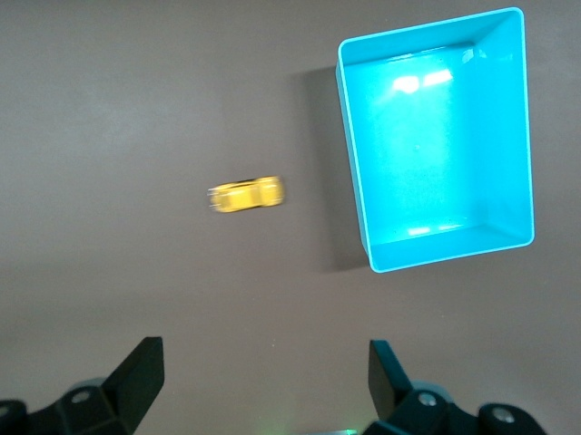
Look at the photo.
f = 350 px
Would the NumPy slice img[:, img.shape[1] // 2:] include the turquoise bin at (434, 106)?
A) yes B) no
Answer: A) yes
Is the claim 'the turquoise bin at (434, 106) is not on the right side of the photo' correct?
A) yes B) no
Answer: B) no
